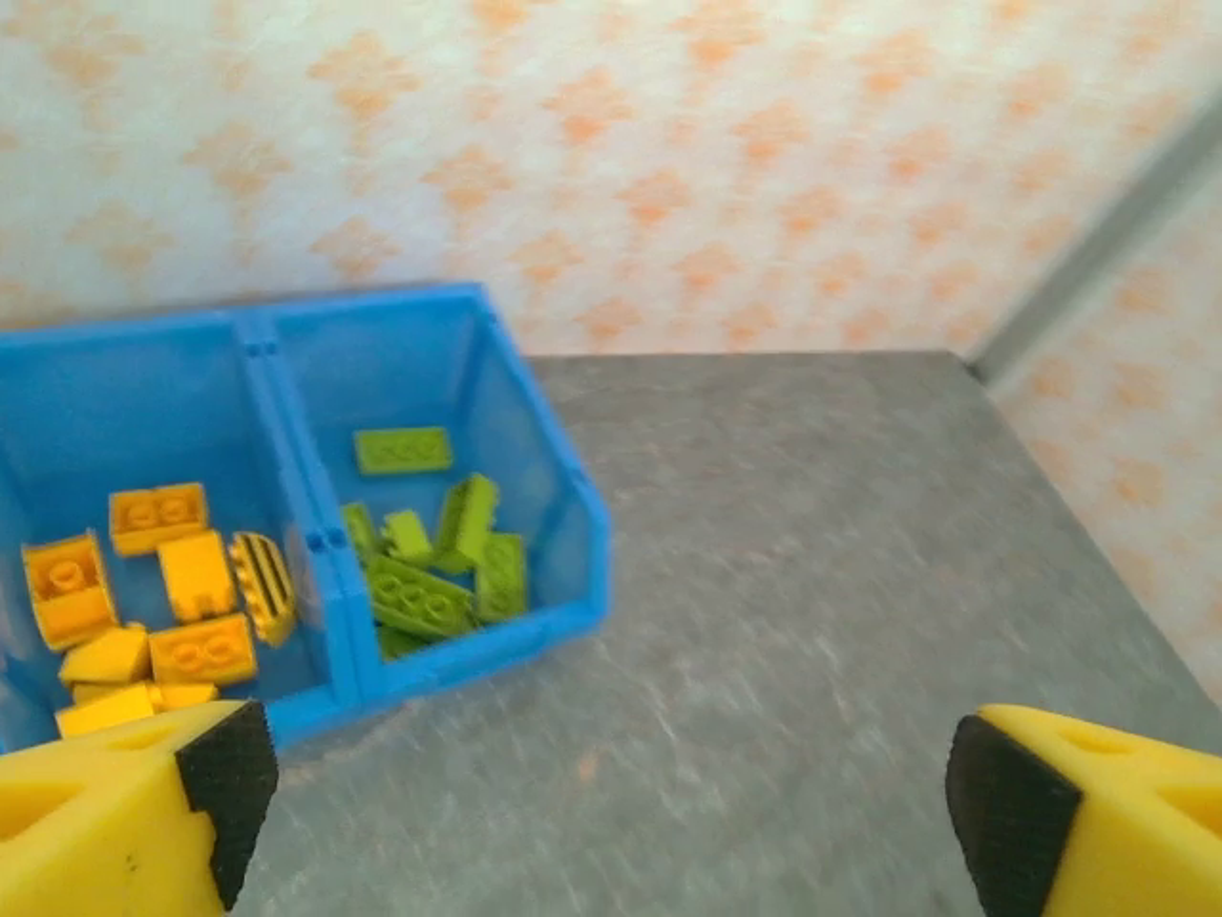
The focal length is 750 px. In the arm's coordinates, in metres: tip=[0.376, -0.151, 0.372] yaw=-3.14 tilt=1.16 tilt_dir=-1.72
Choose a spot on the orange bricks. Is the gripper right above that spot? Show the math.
Orange bricks: pixel (197, 572)
Where the gripper would land: below the picture
Offset right in the picture ≈ -0.139 m
Offset up in the picture ≈ 0.185 m
Picture right, in the arm's axes = (cos(yaw), sin(yaw)) = (cos(-3.14), sin(-3.14)) = (-1.000, -0.002)
Picture up, in the arm's axes = (-sin(yaw), cos(yaw)) = (0.002, -1.000)
Move = offset right · picture right + offset up · picture up = -0.139 · (-1.000, -0.002) + 0.185 · (0.002, -1.000) = (0.139, -0.185) m
Target = tip + move = (0.376, -0.151) + (0.139, -0.185) = (0.515, -0.336) m
Distance to move = √(0.139² + (-0.185)²) = 0.231 m
Lined up (within 0.02 m)? 0.231 ≥ 0.02, so no
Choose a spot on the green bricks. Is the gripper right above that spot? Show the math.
Green bricks: pixel (430, 562)
Where the gripper would land: below the picture
Offset right in the picture ≈ -0.011 m
Offset up in the picture ≈ 0.220 m
Picture right, in the arm's axes = (cos(yaw), sin(yaw)) = (cos(-3.14), sin(-3.14)) = (-1.000, -0.002)
Picture up, in the arm's axes = (-sin(yaw), cos(yaw)) = (0.002, -1.000)
Move = offset right · picture right + offset up · picture up = -0.011 · (-1.000, -0.002) + 0.220 · (0.002, -1.000) = (0.011, -0.220) m
Target = tip + move = (0.376, -0.151) + (0.011, -0.220) = (0.387, -0.371) m
Distance to move = √(0.011² + (-0.220)²) = 0.220 m
Lined up (within 0.02 m)? 0.220 ≥ 0.02, so no
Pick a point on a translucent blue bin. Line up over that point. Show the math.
Translucent blue bin: pixel (409, 316)
Where the gripper would land: below the picture
Offset right in the picture ≈ -0.055 m
Offset up in the picture ≈ 0.359 m
Picture right, in the arm's axes = (cos(yaw), sin(yaw)) = (cos(-3.14), sin(-3.14)) = (-1.000, -0.002)
Picture up, in the arm's axes = (-sin(yaw), cos(yaw)) = (0.002, -1.000)
Move = offset right · picture right + offset up · picture up = -0.055 · (-1.000, -0.002) + 0.359 · (0.002, -1.000) = (0.056, -0.359) m
Target = tip + move = (0.376, -0.151) + (0.056, -0.359) = (0.432, -0.510) m
Distance to move = √(0.056² + (-0.359)²) = 0.363 m
Lined up already (within 0.02 m)? 0.363 ≥ 0.02, so no
